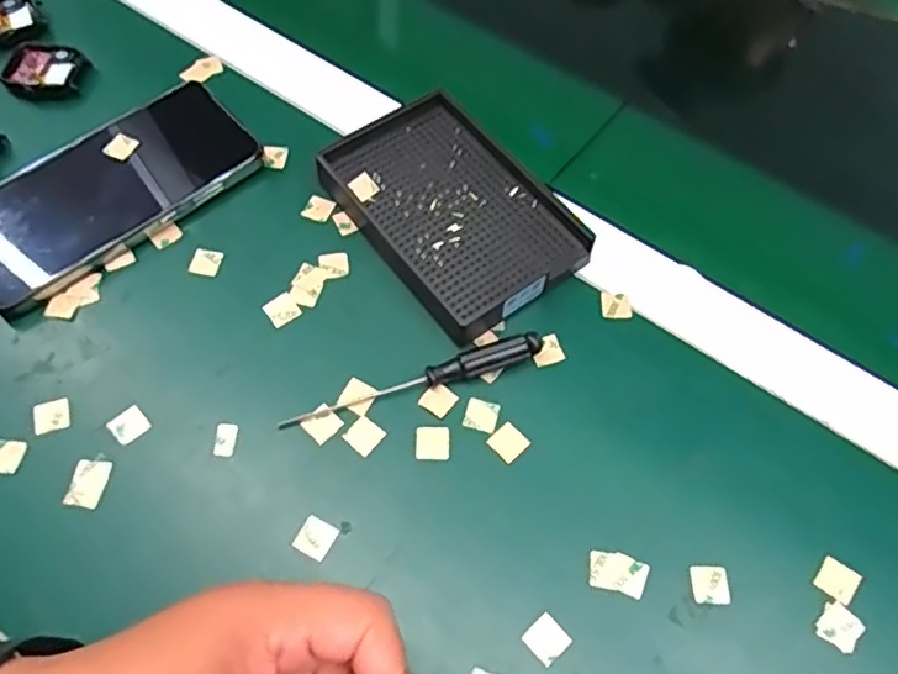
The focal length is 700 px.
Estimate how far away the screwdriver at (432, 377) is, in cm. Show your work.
Opposite edges: (277, 425), (543, 340)
True size across the view ≈ 13.6 cm
Size in the image = √((543 − 277)² + (425 − 340)²) = 279 px
Depth = focal length × true size ÷ size in the image = 700 × 13.6 ÷ 279 = 34.1 cm
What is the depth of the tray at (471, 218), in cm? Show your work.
Opposite edges: (377, 118), (533, 300)
True size across the view ≈ 13.2 cm
Size in the image = √((533 − 377)² + (300 − 118)²) = 240 px
Depth = focal length × true size ÷ size in the image = 700 × 13.2 ÷ 240 = 38.5 cm
